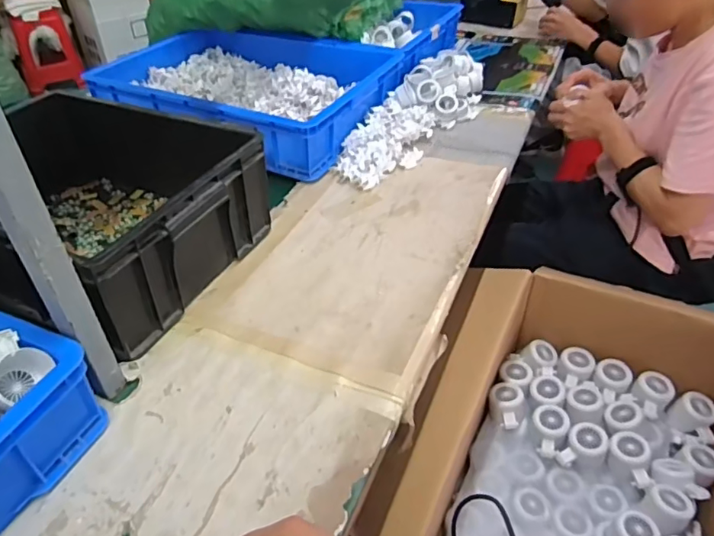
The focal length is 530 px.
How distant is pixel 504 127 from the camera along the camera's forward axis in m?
1.178

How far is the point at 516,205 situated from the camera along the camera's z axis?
1.393 meters

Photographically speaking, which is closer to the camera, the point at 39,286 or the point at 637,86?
the point at 39,286

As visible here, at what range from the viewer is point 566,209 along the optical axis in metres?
1.216

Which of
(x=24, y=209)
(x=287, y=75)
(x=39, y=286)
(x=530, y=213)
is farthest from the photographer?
(x=530, y=213)

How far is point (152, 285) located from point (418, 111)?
2.371 ft

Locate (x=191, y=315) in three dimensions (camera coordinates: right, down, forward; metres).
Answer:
(-0.231, 0.067, 0.729)

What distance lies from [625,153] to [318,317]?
660 millimetres

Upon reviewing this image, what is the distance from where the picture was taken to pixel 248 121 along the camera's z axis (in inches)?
38.58

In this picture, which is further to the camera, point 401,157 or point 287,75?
point 287,75

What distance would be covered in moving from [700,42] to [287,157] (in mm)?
709

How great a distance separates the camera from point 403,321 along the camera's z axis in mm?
719

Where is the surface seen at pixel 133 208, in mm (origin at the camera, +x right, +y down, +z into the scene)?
(-398, -105, 918)

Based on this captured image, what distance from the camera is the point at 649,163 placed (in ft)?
3.265

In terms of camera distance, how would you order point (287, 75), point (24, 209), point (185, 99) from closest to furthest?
point (24, 209) < point (185, 99) < point (287, 75)

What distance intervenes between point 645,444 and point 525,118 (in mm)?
724

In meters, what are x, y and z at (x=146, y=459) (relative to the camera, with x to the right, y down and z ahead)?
(-0.225, 0.204, 0.552)

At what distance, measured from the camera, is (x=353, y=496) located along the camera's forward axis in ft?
1.743

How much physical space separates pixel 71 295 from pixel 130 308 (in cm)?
14.2

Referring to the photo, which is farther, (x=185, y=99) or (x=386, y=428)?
(x=185, y=99)

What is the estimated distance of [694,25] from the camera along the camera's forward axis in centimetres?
91.2

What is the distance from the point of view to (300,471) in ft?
1.791

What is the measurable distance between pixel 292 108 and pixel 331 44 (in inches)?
9.13
